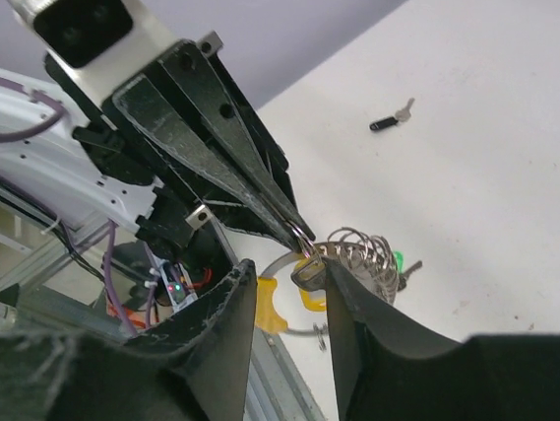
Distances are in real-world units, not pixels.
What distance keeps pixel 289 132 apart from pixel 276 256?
258 mm

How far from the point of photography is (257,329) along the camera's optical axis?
20.23 inches

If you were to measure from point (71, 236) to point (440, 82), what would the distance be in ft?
2.527

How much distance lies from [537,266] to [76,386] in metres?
0.486

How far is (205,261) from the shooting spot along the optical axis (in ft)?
1.937

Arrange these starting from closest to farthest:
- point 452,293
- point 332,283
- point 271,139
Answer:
point 332,283 < point 271,139 < point 452,293

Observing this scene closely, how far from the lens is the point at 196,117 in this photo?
0.206 metres

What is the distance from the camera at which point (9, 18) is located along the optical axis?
57.0cm

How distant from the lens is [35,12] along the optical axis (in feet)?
0.559

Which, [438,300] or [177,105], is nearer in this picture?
[177,105]

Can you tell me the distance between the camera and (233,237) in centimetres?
62.7

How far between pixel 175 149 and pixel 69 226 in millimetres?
729

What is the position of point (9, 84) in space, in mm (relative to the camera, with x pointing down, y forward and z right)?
(-117, 367, -252)

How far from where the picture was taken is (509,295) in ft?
1.331

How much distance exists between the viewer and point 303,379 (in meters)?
0.449

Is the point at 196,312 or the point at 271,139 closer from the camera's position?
the point at 196,312

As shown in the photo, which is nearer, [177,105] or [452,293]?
[177,105]

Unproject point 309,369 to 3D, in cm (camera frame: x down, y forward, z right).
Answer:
(19.1, 45.3, 3.6)

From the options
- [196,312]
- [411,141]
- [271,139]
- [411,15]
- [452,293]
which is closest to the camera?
[196,312]

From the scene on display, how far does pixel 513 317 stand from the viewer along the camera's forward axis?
1.285ft

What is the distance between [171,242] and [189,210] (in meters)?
0.279

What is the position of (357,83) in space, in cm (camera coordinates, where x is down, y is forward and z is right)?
(-23.5, 71.1, 14.4)

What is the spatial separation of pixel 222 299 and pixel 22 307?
0.858 meters
